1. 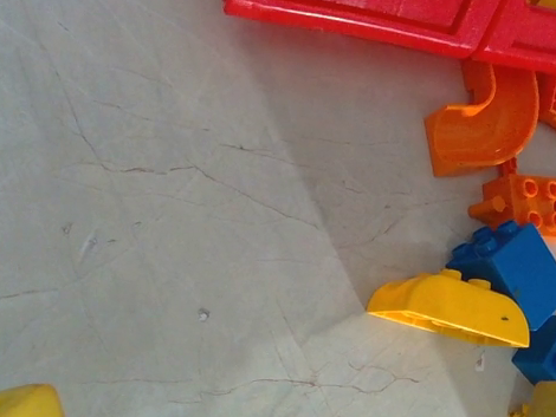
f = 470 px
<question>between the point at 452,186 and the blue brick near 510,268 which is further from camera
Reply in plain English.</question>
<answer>In terms of distance to the camera, between the point at 452,186 and the blue brick near 510,268 the larger belongs to the point at 452,186.</answer>
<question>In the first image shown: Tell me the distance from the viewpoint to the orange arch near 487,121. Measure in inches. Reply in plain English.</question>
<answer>The distance between the lens and the orange arch near 487,121 is 9 inches.</answer>
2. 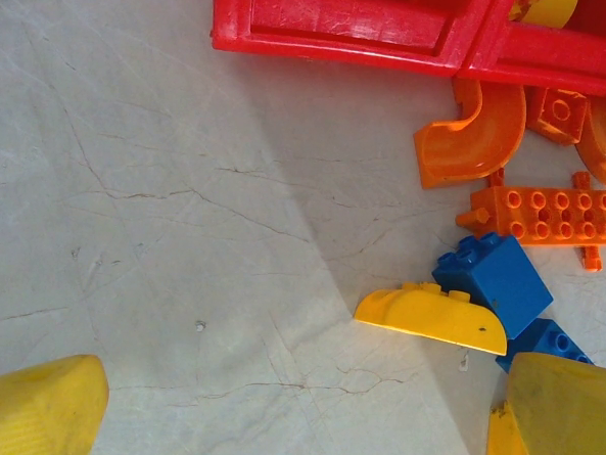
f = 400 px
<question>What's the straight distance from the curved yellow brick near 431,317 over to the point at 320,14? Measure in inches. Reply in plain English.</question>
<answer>From the curved yellow brick near 431,317 to the point at 320,14 it is 5 inches.</answer>
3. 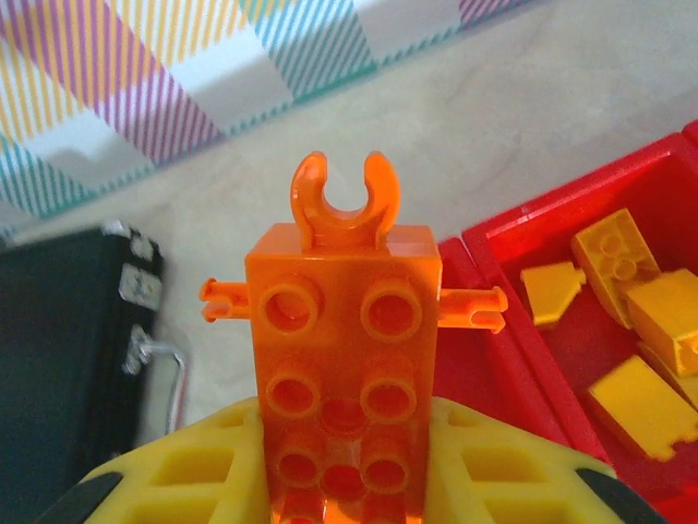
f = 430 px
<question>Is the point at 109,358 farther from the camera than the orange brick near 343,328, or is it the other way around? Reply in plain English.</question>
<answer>Between the orange brick near 343,328 and the point at 109,358, the one that lies farther from the camera is the point at 109,358.</answer>
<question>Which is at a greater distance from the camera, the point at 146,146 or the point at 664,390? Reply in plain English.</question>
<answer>Between the point at 146,146 and the point at 664,390, the greater distance from the camera belongs to the point at 146,146.</answer>
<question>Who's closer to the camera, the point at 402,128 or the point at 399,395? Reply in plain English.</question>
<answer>Of the point at 402,128 and the point at 399,395, nearest the camera position is the point at 399,395.</answer>
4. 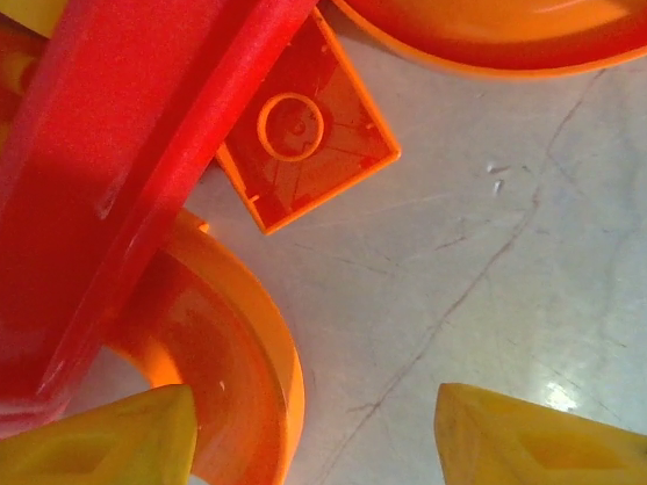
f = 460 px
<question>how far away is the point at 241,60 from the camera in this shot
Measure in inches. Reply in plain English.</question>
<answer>The point at 241,60 appears at a camera distance of 3 inches.</answer>
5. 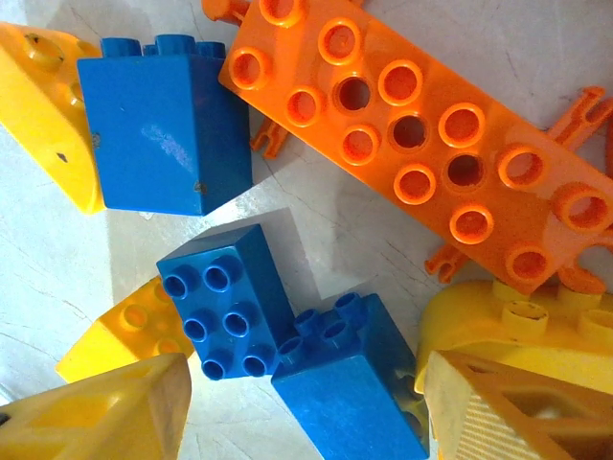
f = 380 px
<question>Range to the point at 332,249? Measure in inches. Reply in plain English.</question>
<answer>From the look of it, the point at 332,249 is 5 inches from the camera.</answer>
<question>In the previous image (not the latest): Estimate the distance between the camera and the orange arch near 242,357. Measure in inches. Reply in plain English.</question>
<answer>The orange arch near 242,357 sits 4 inches from the camera.</answer>
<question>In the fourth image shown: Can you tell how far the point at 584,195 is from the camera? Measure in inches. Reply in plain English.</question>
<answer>The distance from the camera to the point at 584,195 is 4 inches.</answer>
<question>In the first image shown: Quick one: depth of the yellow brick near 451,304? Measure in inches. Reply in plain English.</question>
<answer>From the lens, the yellow brick near 451,304 is about 7 inches away.</answer>
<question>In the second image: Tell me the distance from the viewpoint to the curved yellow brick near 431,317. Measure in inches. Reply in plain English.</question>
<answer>Along the camera's viewing axis, the curved yellow brick near 431,317 is 7 inches out.</answer>
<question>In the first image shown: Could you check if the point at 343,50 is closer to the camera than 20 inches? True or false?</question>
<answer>True</answer>
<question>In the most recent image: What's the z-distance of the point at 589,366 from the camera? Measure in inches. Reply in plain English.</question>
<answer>The distance between the lens and the point at 589,366 is 3 inches.</answer>
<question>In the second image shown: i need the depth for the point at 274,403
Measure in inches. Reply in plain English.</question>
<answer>The range from the camera to the point at 274,403 is 7 inches.</answer>
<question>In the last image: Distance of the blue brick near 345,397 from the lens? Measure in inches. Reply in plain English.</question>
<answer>Measured from the camera, the blue brick near 345,397 is 4 inches away.</answer>
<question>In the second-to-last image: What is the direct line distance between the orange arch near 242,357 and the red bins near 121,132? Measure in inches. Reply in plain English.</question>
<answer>The estimated distance from the red bins near 121,132 to the orange arch near 242,357 is 2 inches.</answer>
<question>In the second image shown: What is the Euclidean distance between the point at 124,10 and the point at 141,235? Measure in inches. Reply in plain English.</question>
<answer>The direct distance between the point at 124,10 and the point at 141,235 works out to 4 inches.</answer>
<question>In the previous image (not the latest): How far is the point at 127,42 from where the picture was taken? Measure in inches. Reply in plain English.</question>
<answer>The z-distance from the camera to the point at 127,42 is 2 inches.</answer>
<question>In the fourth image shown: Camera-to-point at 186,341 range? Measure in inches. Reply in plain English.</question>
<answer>The estimated depth of the point at 186,341 from the camera is 4 inches.</answer>
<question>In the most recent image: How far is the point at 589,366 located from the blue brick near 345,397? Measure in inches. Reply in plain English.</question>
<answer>The distance from the point at 589,366 to the blue brick near 345,397 is 2 inches.</answer>
